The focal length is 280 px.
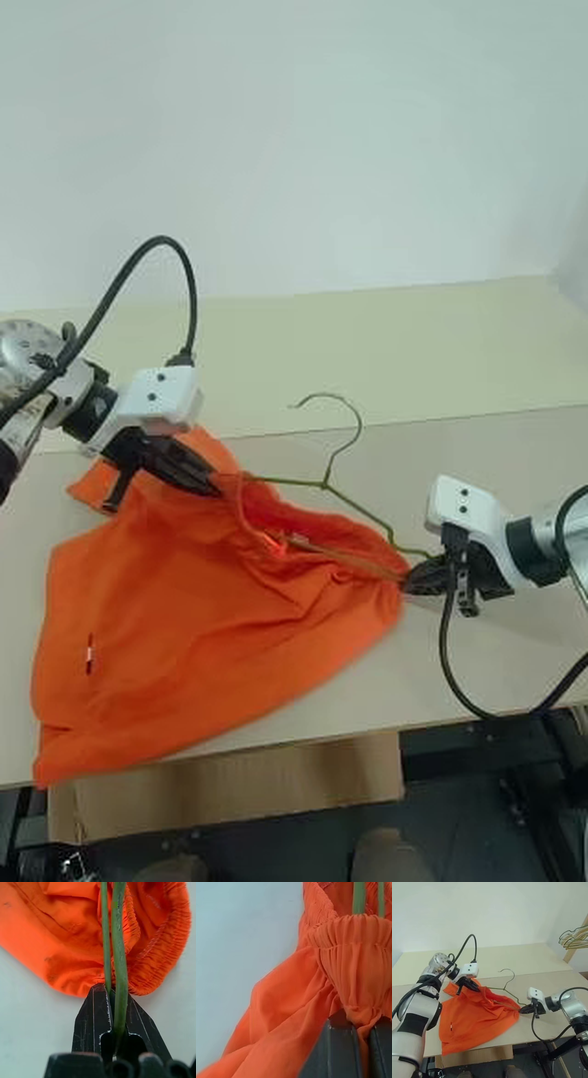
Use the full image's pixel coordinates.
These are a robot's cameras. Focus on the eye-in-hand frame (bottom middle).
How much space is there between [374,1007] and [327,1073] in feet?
0.082

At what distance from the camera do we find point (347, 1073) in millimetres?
62

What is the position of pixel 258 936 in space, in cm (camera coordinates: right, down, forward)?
(-2.8, -3.4, 23.4)

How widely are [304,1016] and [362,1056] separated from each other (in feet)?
0.113

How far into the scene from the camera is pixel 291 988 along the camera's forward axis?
0.126 m

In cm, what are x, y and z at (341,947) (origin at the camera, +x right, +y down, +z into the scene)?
(1.3, -0.9, 7.9)

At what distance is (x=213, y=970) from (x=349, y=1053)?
0.625ft

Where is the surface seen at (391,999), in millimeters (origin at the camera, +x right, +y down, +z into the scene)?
(32, 6, 91)

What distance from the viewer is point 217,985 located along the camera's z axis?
0.766 ft

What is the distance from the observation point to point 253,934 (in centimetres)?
23.6

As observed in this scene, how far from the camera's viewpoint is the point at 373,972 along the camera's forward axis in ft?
0.252

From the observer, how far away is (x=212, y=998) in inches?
9.11

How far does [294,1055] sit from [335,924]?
0.140 ft

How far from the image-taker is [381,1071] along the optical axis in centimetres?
6.3

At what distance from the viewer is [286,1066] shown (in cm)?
8.8

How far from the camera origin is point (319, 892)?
123mm
